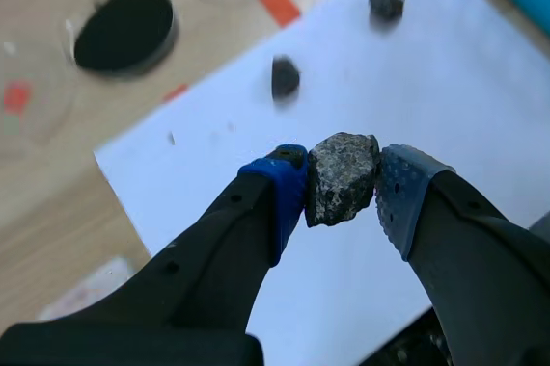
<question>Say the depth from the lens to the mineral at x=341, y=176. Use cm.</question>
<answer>It's 13 cm away.</answer>
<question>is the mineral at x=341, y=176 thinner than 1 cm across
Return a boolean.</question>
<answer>false</answer>
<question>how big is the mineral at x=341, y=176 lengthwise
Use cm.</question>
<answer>Best guess, 3 cm.</answer>
